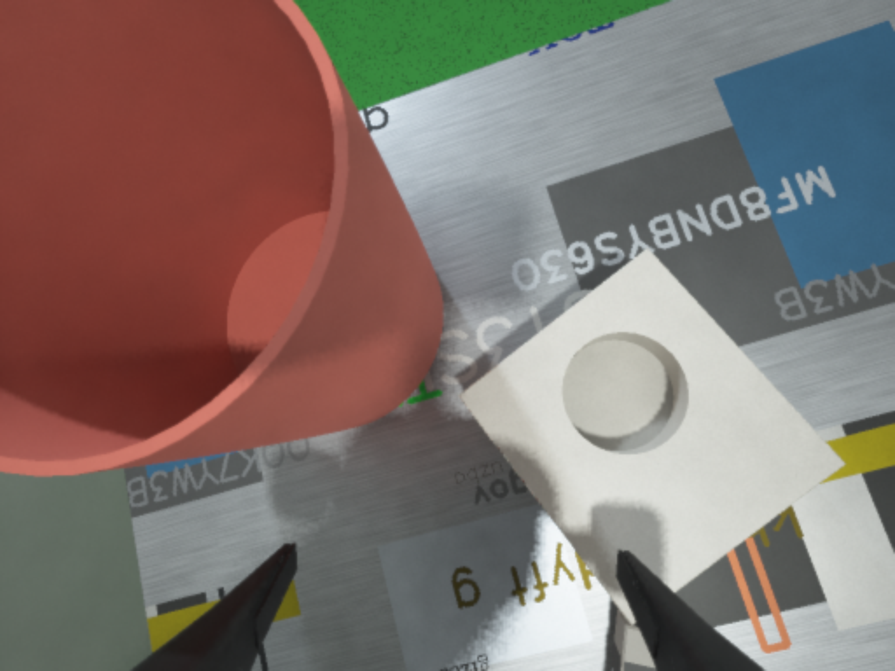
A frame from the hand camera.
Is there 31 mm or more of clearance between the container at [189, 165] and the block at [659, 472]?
no
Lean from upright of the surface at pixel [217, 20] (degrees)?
1
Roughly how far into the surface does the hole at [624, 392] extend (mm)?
19
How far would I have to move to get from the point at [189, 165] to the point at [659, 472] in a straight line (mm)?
184
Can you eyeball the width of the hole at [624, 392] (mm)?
40
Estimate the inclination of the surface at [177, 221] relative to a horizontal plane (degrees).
88
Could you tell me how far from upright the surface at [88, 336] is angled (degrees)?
2
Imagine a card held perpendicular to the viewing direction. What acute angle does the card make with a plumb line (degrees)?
78
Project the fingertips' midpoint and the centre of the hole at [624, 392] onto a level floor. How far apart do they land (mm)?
69
